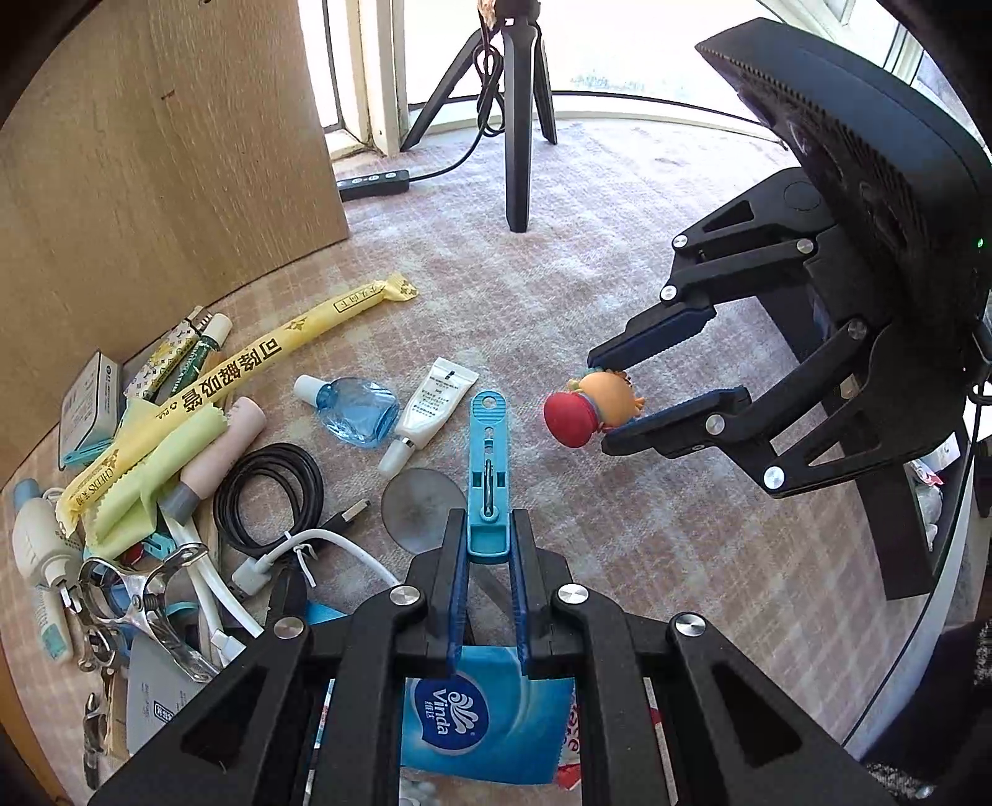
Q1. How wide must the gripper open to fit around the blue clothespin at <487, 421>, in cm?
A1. Close to 1.2 centimetres.

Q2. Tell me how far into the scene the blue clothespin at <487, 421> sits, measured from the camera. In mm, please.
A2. The camera is 123 millimetres from the blue clothespin at <487, 421>.

